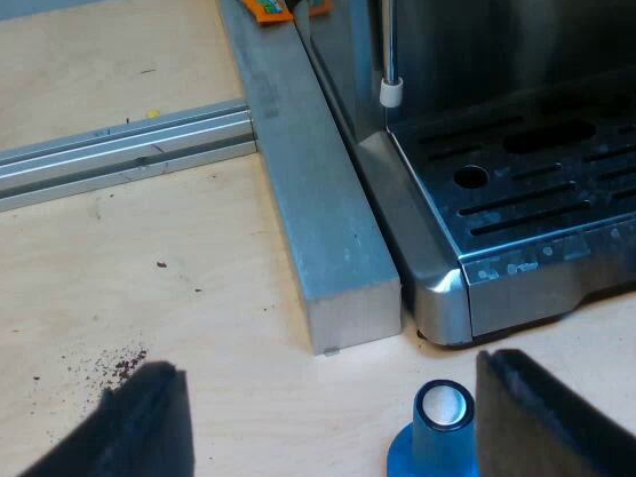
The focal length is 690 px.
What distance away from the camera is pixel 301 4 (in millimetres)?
544

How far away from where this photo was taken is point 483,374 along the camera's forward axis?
114mm

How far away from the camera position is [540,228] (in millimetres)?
362

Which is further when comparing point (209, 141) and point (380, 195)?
point (209, 141)

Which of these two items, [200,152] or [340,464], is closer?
[340,464]

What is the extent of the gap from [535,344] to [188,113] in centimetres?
29.1

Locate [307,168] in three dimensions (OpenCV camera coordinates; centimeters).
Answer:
(-0.7, -4.3, 42.3)

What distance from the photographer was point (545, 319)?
0.391 m

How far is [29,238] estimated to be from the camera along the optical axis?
0.480m

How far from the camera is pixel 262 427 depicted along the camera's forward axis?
0.363m

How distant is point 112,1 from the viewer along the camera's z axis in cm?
70.0

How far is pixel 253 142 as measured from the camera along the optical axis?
51.0 cm

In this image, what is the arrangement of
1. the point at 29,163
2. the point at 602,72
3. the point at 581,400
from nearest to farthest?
the point at 581,400 < the point at 602,72 < the point at 29,163

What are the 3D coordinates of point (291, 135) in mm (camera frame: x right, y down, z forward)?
(-17, -66, 445)

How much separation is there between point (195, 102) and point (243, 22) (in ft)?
0.245

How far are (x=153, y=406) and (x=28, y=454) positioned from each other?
313mm

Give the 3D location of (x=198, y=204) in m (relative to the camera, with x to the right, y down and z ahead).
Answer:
(-0.084, -0.024, 0.486)

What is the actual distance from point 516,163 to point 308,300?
14.6cm

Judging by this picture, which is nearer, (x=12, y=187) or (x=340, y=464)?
(x=340, y=464)

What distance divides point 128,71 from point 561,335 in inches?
16.72

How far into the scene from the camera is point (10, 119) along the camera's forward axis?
57.8 centimetres

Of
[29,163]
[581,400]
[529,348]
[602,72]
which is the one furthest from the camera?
[29,163]

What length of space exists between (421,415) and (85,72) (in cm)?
46.8
